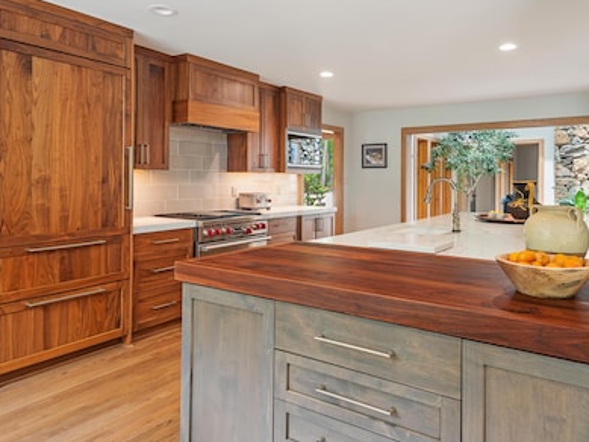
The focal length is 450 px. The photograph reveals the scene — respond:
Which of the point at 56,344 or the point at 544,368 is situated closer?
the point at 544,368

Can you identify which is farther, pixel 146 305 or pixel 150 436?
pixel 146 305

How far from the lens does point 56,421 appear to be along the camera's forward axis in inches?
99.0

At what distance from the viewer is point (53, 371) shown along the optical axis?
3116mm

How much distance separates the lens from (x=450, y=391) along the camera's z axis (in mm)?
1188

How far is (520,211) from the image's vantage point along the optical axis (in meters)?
3.78

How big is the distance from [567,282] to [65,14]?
122 inches

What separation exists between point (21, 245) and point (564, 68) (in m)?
4.56

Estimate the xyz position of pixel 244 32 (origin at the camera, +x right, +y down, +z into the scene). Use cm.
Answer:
(-36, -139, 327)

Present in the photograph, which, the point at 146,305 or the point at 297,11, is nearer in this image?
the point at 297,11

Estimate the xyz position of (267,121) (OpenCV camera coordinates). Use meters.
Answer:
(-0.29, -1.10, 4.97)

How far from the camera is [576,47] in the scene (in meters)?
3.34

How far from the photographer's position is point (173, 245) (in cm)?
375

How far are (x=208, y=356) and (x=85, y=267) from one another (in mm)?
1733

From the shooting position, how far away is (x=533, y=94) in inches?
206

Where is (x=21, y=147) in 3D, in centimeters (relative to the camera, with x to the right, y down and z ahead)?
(-157, -44, 277)

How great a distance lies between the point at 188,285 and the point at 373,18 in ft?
7.02

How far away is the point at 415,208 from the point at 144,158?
4438 millimetres

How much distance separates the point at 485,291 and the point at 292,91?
4221 millimetres

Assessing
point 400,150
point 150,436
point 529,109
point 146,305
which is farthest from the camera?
point 400,150

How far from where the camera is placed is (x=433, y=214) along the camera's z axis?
8349mm

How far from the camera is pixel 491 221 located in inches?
145

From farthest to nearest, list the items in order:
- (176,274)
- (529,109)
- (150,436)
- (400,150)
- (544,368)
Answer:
(400,150)
(529,109)
(150,436)
(176,274)
(544,368)
